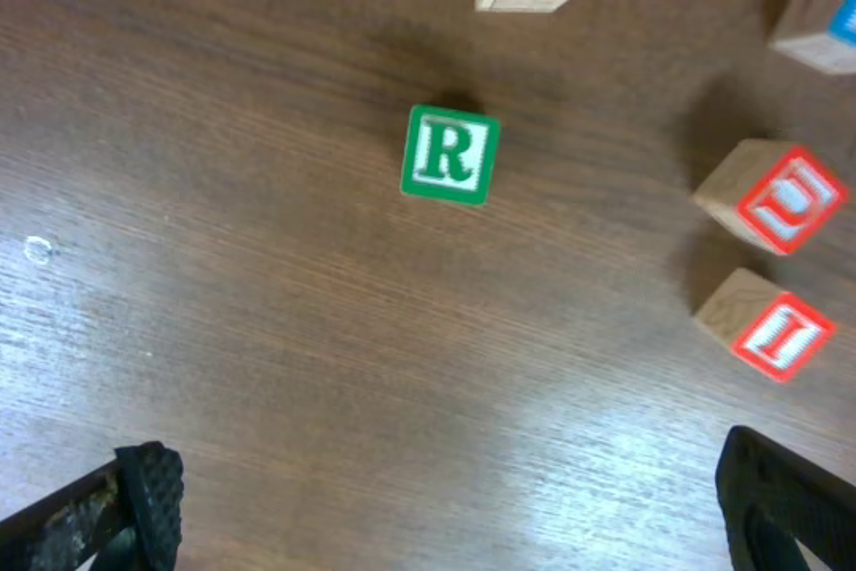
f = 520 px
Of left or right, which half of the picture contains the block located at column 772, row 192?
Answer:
right
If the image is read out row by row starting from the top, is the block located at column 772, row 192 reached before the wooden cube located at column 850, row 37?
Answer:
no
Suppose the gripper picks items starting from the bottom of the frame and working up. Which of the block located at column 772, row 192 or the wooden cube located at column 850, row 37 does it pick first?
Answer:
the block
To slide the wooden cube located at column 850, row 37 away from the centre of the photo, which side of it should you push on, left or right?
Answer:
left
